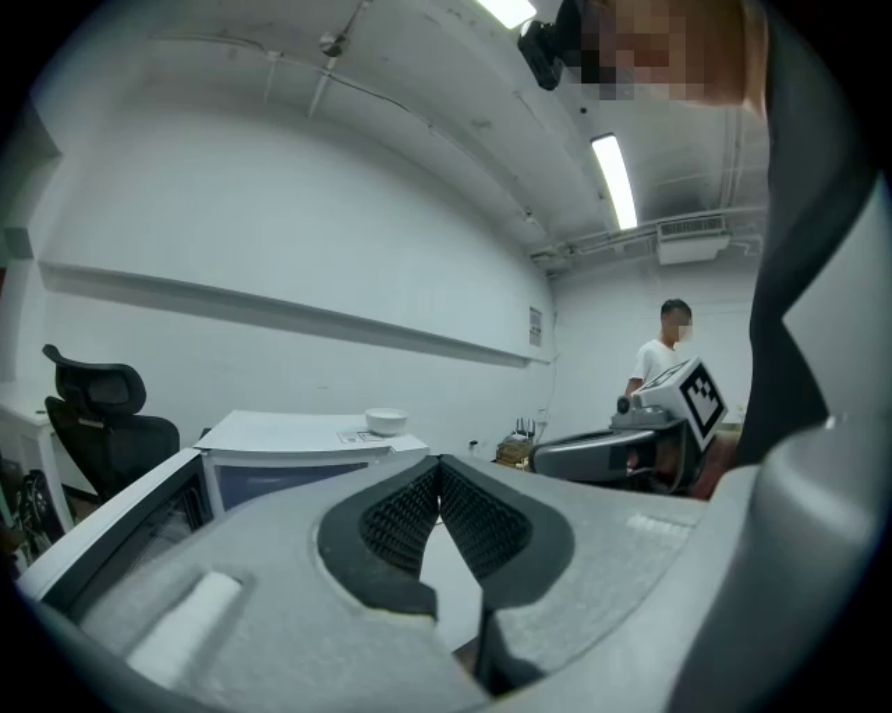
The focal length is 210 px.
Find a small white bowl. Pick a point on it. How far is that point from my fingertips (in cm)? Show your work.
Where the fingertips would meet: at (456, 450), depth: about 11.0 cm
Small white bowl: at (385, 418), depth: about 42.8 cm
Ahead = object depth - fingertip depth = 42.8 - 11.0 = 31.8 cm
Right of the fingertips: about -12.7 cm
Down from the fingertips: about 8.4 cm
Total distance = sqrt(ahead^2 + right^2 + down^2) = sqrt(31.8^2 + (-12.7)^2 + 8.4^2) = 35.3 cm
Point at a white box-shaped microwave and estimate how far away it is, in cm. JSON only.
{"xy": [300, 453], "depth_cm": 29.9}
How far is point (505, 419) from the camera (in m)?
2.606
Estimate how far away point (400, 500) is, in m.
0.072
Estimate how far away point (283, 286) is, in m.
1.029
